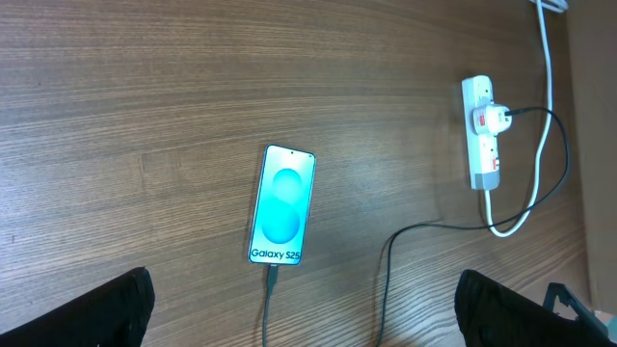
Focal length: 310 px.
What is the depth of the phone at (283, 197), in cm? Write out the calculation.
Real size ≈ 14.4 cm
Edges: (273, 263), (291, 148)
Size in the image = √((291 - 273)² + (263 - 148)²) = 116 px
Depth = focal length · real size / size in the image = 310 · 14.4 / 116 = 38.5 cm
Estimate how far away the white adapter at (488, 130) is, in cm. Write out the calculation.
Real size ≈ 20.2 cm
Edges: (483, 75), (494, 187)
Size in the image = √((494 - 483)² + (187 - 75)²) = 113 px
Depth = focal length · real size / size in the image = 310 · 20.2 / 113 = 55.4 cm
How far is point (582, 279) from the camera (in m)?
0.768
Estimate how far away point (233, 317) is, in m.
0.367
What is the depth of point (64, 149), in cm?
29.4
